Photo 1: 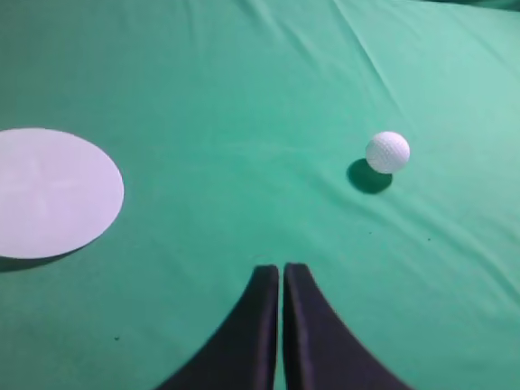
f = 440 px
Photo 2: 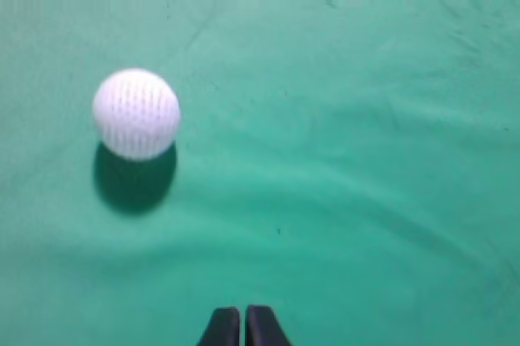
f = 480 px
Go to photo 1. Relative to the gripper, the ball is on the right.
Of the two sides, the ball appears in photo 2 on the left.
